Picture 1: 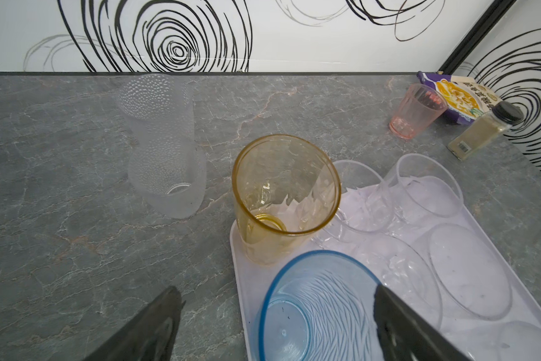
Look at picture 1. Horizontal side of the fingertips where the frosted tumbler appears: right
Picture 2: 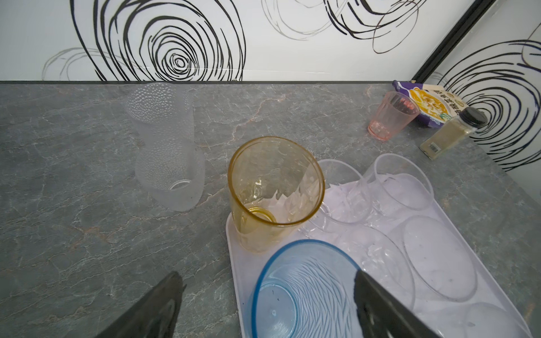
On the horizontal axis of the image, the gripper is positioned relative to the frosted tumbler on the left.
